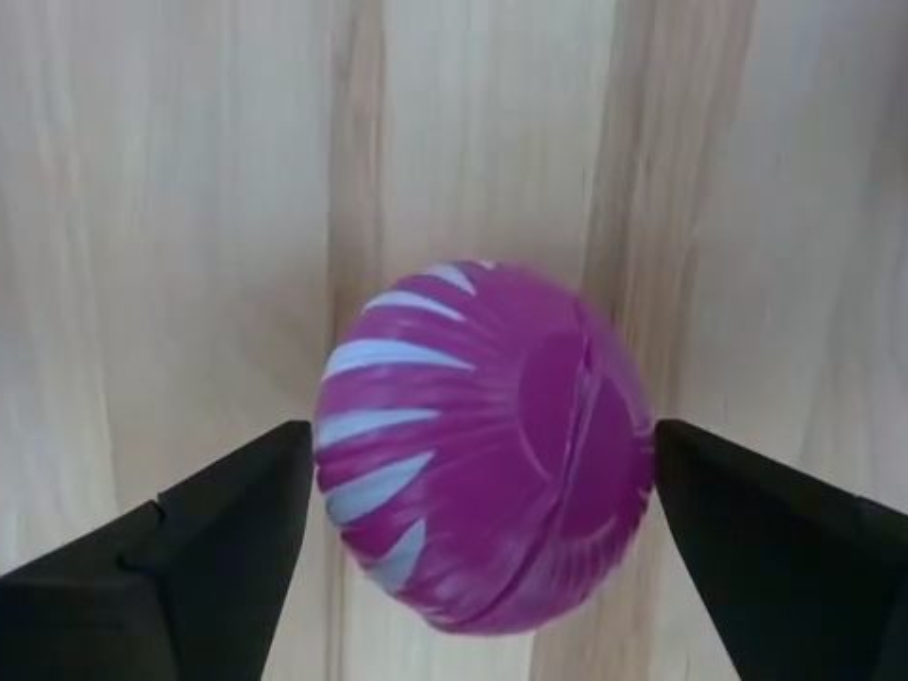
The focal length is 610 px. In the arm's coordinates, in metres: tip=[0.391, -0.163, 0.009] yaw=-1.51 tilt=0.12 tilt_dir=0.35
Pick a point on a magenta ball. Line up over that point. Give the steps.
Magenta ball: at (487, 447)
Spot straight below the gripper: (489, 453)
Error right in the image ≈ -0.002 m
Error up in the image ≈ 0.013 m
Image right, in the arm's axes = (cos(yaw), sin(yaw)) = (cos(-1.51), sin(-1.51)) = (0.061, -0.998)
Image up, in the arm's axes = (-sin(yaw), cos(yaw)) = (0.998, 0.061)
Move = error right * image right + error up * image up = -0.002 * (0.061, -0.998) + 0.013 * (0.998, 0.061) = (0.013, 0.003) m
Target = tip + move = (0.391, -0.163) + (0.013, 0.003) = (0.404, -0.160) m
Distance to move = sqrt(0.013^2 + 0.003^2) = 0.013 m
Lined up before moving (within 0.02 m)? 0.013 < 0.02, so yes
